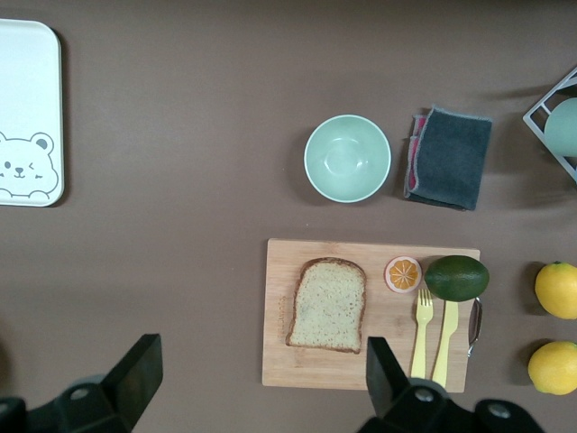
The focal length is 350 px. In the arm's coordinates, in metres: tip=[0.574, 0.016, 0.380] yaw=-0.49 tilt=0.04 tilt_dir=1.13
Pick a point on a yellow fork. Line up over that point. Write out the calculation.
Yellow fork: pixel (424, 316)
Spot straight below the gripper: (282, 237)
Error right in the picture ≈ 0.218 m
Error up in the picture ≈ -0.123 m
Picture right, in the arm's axes = (cos(yaw), sin(yaw)) = (cos(-0.49), sin(-0.49)) = (0.882, -0.471)
Picture up, in the arm's axes = (-sin(yaw), cos(yaw)) = (0.471, 0.882)
Move = error right * picture right + error up * picture up = 0.218 * (0.882, -0.471) + (-0.123) * (0.471, 0.882) = (0.134, -0.211) m
Target = tip + move = (0.574, 0.016) + (0.134, -0.211) = (0.708, -0.195) m
Length of the move = sqrt(0.134^2 + (-0.211)^2) = 0.250 m
Already lined up (within 0.02 m)? 0.250 >= 0.02, so no
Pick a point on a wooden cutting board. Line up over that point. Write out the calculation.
Wooden cutting board: pixel (297, 367)
Spot straight below the gripper: (282, 237)
Error right in the picture ≈ 0.023 m
Error up in the picture ≈ -0.210 m
Picture right, in the arm's axes = (cos(yaw), sin(yaw)) = (cos(-0.49), sin(-0.49)) = (0.882, -0.471)
Picture up, in the arm's axes = (-sin(yaw), cos(yaw)) = (0.471, 0.882)
Move = error right * picture right + error up * picture up = 0.023 * (0.882, -0.471) + (-0.210) * (0.471, 0.882) = (-0.079, -0.196) m
Target = tip + move = (0.574, 0.016) + (-0.079, -0.196) = (0.495, -0.180) m
Length of the move = sqrt((-0.079)^2 + (-0.196)^2) = 0.211 m
Already lined up (within 0.02 m)? 0.211 >= 0.02, so no
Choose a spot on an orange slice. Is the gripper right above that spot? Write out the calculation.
Orange slice: pixel (403, 272)
Spot straight below the gripper: (282, 237)
Error right in the picture ≈ 0.186 m
Error up in the picture ≈ -0.055 m
Picture right, in the arm's axes = (cos(yaw), sin(yaw)) = (cos(-0.49), sin(-0.49)) = (0.882, -0.471)
Picture up, in the arm's axes = (-sin(yaw), cos(yaw)) = (0.471, 0.882)
Move = error right * picture right + error up * picture up = 0.186 * (0.882, -0.471) + (-0.055) * (0.471, 0.882) = (0.138, -0.136) m
Target = tip + move = (0.574, 0.016) + (0.138, -0.136) = (0.712, -0.120) m
Length of the move = sqrt(0.138^2 + (-0.136)^2) = 0.194 m
Lined up (within 0.02 m)? 0.194 >= 0.02, so no
